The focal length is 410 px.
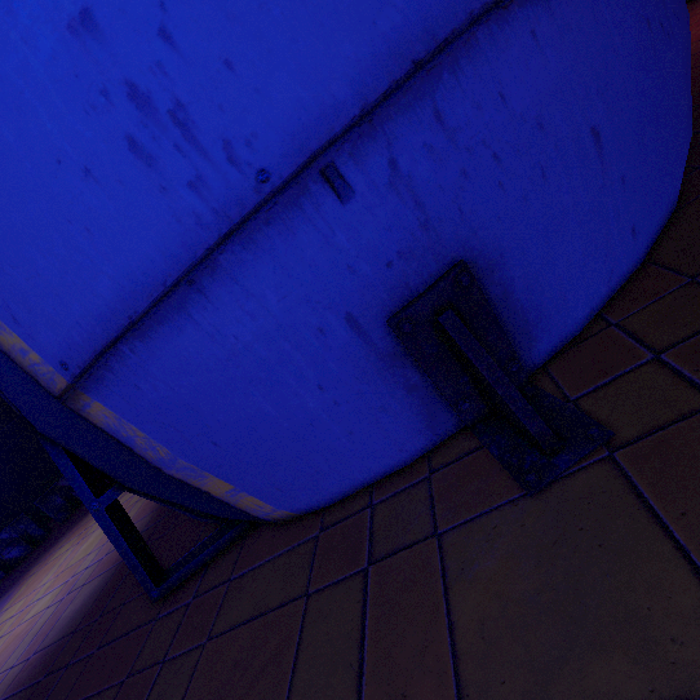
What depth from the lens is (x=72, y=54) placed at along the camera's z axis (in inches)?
66.7

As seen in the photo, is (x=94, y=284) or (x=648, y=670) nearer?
(x=648, y=670)

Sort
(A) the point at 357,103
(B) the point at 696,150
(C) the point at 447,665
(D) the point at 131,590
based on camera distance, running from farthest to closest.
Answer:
(D) the point at 131,590, (B) the point at 696,150, (A) the point at 357,103, (C) the point at 447,665

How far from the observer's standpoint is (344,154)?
176cm

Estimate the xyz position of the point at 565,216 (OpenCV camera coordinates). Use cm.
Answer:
(111, -69, 216)

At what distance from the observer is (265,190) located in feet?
5.81

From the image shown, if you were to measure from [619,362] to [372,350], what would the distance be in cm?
130

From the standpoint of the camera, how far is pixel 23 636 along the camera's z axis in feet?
17.5

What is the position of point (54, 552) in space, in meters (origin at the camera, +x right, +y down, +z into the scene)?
(-6.21, 4.25, 8.50)

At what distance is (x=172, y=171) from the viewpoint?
69.3 inches

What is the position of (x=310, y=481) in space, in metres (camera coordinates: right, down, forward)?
(-0.26, 0.85, 2.65)

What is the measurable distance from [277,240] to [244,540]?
8.59ft

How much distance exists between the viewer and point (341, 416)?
7.54 ft

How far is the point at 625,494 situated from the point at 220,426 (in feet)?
6.34

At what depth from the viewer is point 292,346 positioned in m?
2.04

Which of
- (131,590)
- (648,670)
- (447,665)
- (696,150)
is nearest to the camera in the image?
(648,670)

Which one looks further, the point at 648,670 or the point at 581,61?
the point at 581,61

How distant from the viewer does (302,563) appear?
2606 mm

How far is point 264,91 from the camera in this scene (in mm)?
1683

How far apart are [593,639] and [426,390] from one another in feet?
4.22

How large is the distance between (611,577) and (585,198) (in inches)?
70.9

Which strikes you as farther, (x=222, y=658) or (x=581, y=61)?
(x=222, y=658)

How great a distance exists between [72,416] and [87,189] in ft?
4.92
